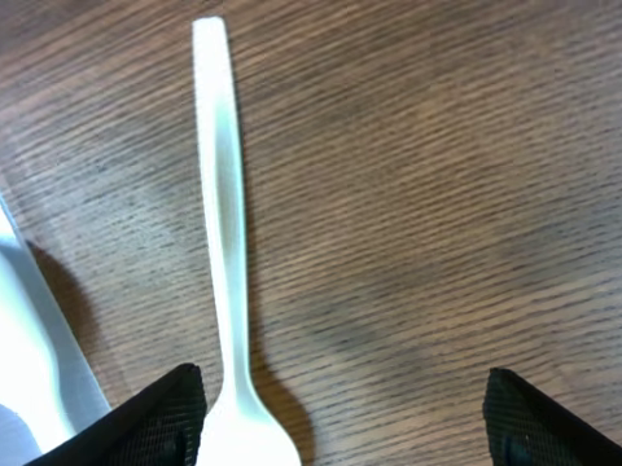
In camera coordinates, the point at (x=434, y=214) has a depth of 110 millimeters.
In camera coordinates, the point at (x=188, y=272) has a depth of 127 millimeters.
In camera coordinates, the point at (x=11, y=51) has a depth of 121 millimeters.
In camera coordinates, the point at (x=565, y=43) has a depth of 95 millimeters.
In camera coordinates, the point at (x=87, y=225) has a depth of 129 millimeters.
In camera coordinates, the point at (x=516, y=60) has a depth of 98 millimeters.
